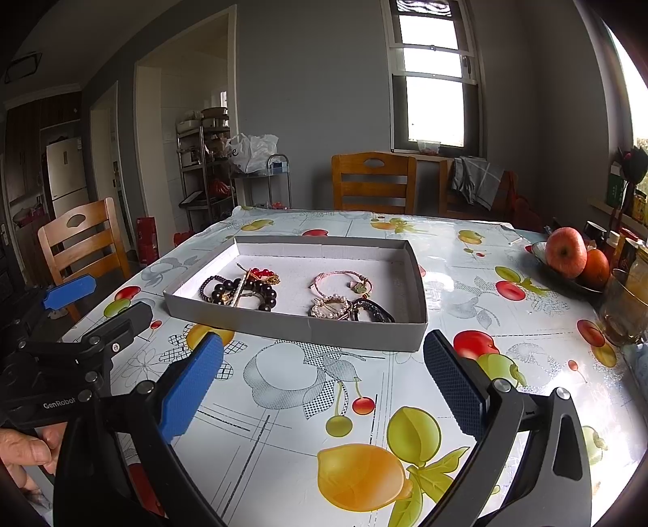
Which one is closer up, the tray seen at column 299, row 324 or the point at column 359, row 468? The point at column 359, row 468 is closer to the camera.
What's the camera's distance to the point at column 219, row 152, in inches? The depth is 92.9 in.
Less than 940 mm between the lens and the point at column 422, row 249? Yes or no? yes
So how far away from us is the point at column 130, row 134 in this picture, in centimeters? Depth: 154.7 cm.
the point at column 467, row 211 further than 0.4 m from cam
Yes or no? yes
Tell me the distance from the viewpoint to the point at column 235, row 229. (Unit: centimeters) Looks like 56.9 cm.
